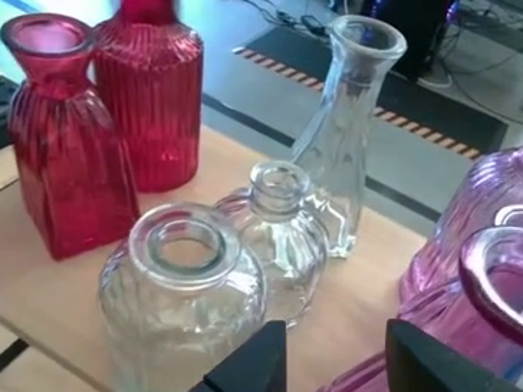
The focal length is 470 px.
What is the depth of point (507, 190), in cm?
20.0
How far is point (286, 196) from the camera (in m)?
0.207
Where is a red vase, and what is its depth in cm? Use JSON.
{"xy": [73, 164], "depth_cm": 22.1}
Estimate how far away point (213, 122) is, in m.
2.048
